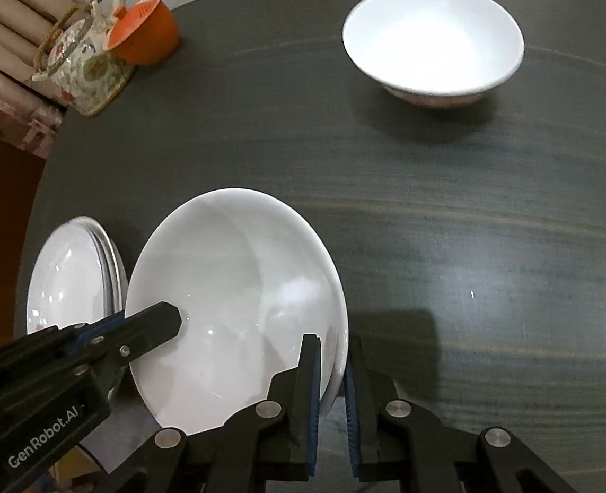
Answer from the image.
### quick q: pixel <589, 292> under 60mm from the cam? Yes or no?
no

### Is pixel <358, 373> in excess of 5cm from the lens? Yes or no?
yes

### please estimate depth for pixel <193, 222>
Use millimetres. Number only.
142

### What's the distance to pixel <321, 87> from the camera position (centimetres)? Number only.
23.5

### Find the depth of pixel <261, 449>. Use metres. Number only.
0.067

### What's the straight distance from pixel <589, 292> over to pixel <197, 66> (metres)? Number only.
0.395

